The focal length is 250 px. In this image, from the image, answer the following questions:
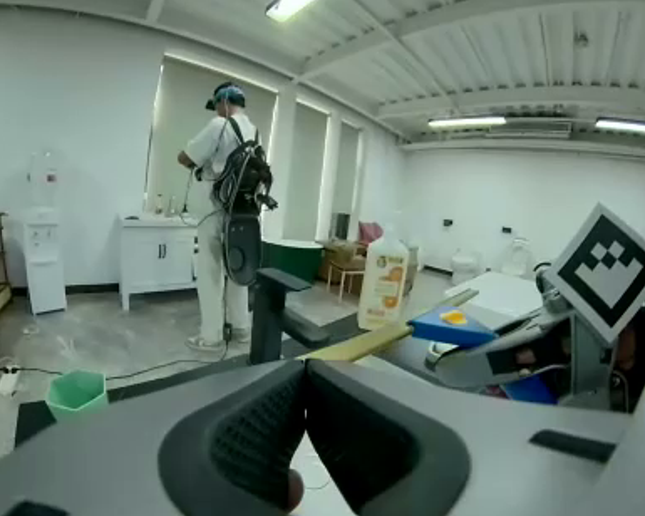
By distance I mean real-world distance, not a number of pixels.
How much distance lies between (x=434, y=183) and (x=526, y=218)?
1.853 m

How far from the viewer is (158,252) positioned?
6.830 feet

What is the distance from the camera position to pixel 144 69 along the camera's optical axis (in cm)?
189.7

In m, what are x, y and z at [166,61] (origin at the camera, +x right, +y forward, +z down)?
(-1.737, 2.062, -2.206)

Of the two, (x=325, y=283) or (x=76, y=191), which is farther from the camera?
(x=325, y=283)

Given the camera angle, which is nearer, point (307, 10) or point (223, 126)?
point (223, 126)

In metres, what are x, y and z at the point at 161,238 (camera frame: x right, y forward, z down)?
(-1.477, 2.071, -0.159)

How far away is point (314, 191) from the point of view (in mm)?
4052

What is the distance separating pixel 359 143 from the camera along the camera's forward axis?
14.882 ft

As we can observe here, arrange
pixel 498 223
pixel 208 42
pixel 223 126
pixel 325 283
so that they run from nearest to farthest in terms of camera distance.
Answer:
pixel 223 126 → pixel 208 42 → pixel 325 283 → pixel 498 223

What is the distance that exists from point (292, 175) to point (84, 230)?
2.789 m

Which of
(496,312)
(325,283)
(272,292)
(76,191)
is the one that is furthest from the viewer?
(325,283)

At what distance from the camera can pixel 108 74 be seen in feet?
5.415

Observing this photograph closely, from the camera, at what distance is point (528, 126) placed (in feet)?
10.912

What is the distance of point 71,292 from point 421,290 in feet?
14.536

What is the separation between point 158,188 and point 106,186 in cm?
56.3

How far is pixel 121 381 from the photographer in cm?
121.4

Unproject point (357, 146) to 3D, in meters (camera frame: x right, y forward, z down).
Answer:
(0.689, 4.526, -2.106)

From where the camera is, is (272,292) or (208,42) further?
(208,42)

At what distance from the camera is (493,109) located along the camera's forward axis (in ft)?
11.176

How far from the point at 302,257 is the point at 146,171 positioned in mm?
2097

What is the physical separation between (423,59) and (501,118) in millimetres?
1646

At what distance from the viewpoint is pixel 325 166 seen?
408.3 centimetres
